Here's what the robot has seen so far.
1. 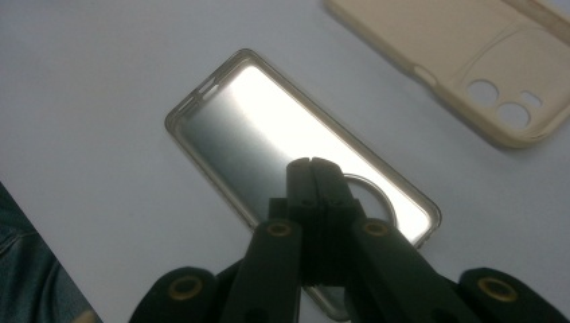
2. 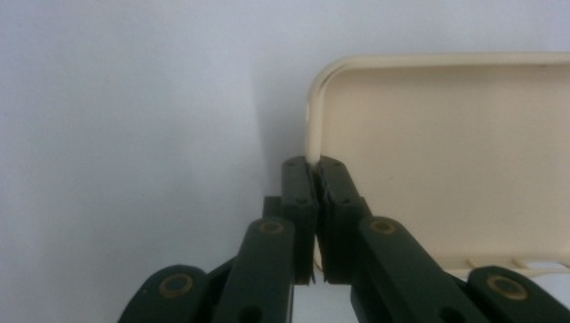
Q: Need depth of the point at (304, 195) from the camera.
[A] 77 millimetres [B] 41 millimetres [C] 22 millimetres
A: A
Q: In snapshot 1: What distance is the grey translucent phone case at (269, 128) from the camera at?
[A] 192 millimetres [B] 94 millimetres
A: A
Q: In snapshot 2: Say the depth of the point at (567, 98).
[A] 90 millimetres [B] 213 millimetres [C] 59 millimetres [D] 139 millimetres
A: A
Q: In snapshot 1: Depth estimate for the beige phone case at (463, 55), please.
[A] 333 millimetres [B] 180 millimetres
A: B
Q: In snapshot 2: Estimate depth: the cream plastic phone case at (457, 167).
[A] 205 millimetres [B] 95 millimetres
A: B
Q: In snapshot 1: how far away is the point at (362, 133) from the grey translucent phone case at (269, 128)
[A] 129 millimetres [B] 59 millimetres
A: B
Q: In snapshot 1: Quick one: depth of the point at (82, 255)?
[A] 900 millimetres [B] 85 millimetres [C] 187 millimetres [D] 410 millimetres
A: C
